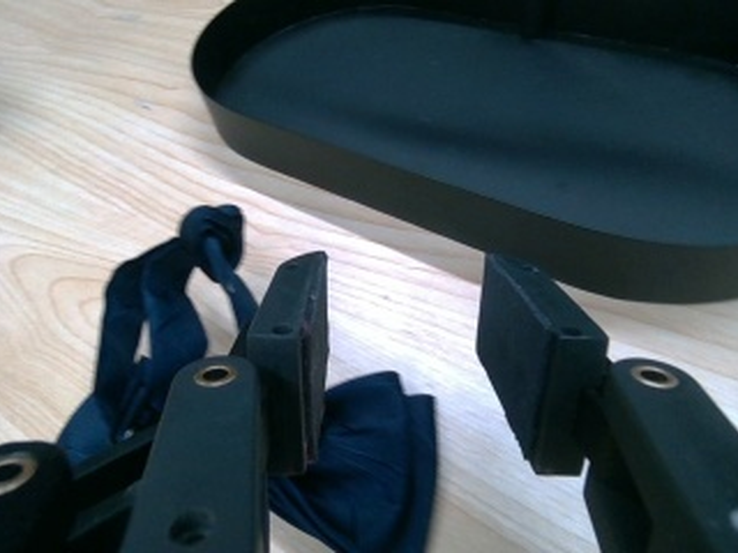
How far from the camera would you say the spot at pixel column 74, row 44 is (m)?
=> 0.345m
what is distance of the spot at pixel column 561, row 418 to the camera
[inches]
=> 3.0in
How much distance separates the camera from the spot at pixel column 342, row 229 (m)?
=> 0.204m
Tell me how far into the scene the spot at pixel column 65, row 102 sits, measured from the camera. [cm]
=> 29.7cm
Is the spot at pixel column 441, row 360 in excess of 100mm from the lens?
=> yes
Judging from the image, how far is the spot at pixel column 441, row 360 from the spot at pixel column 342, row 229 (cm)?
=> 7.1cm
